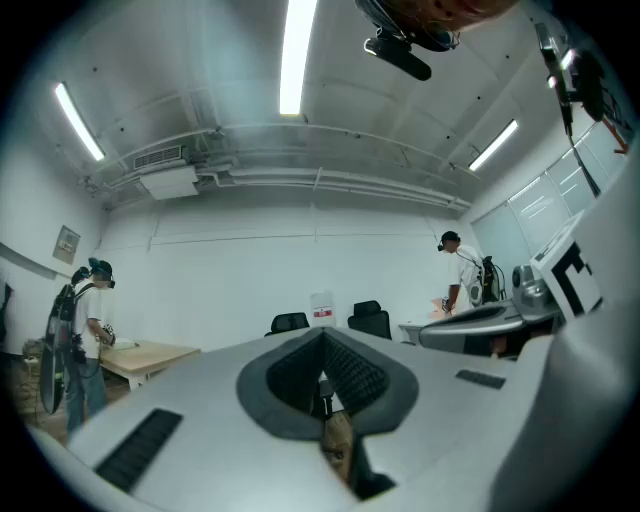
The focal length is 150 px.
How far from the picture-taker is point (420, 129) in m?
1.81

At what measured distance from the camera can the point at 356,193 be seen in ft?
8.22

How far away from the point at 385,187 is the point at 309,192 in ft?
3.86

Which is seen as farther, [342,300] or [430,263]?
[430,263]

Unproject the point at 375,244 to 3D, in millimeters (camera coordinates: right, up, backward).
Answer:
(801, 176, -2189)

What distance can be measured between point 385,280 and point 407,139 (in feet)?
8.03

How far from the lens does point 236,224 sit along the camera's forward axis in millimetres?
1845

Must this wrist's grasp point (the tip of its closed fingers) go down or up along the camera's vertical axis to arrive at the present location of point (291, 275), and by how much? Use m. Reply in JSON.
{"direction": "down", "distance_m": 0.177}

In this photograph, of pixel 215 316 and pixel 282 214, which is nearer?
pixel 215 316

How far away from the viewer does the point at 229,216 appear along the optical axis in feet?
6.11

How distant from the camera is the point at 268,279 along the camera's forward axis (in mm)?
1694

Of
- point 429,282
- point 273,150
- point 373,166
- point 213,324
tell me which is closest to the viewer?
point 213,324

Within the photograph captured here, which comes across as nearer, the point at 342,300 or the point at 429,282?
the point at 342,300

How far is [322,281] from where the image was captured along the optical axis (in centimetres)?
182.2

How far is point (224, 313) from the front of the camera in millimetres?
1450

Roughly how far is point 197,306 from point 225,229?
1.02m

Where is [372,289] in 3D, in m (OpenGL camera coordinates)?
(0.668, -0.442, -1.919)

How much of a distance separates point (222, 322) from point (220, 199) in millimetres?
1709

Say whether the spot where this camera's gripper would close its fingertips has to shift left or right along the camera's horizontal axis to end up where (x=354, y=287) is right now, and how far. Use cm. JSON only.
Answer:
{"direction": "right", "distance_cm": 40.6}

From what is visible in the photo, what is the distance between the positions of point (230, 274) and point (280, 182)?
1276 mm

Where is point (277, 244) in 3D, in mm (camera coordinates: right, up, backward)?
(-564, 149, -1869)

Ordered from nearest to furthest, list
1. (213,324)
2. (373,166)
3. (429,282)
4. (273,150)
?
(213,324), (273,150), (429,282), (373,166)

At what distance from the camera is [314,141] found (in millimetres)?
2063

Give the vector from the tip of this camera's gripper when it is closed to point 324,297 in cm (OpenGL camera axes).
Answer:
(1.8, -37.9, -143.6)

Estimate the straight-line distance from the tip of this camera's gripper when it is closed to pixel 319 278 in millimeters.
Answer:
1732

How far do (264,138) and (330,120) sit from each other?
985mm

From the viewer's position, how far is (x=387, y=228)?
7.748ft
